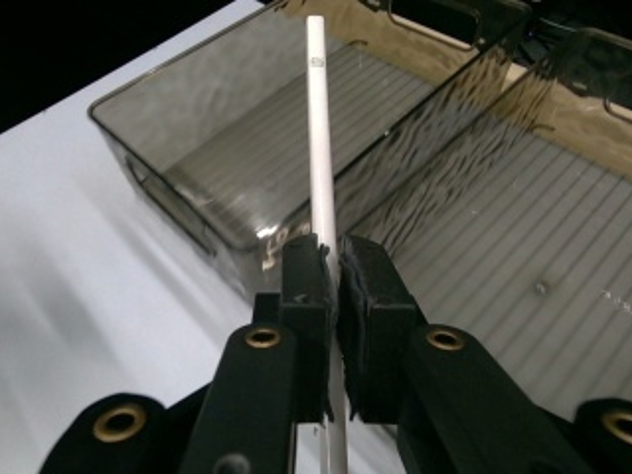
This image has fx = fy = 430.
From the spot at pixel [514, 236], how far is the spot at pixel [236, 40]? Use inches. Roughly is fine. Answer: About 9in apart.
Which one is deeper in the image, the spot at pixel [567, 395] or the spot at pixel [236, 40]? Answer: The spot at pixel [236, 40] is further away.
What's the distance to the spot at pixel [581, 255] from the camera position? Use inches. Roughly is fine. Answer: About 11in from the camera.
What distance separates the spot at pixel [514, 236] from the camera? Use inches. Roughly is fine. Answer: Roughly 11in from the viewpoint.
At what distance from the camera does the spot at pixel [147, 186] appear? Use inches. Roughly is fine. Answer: I'd say 11in.
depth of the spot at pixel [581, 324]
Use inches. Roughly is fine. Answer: Around 10in.
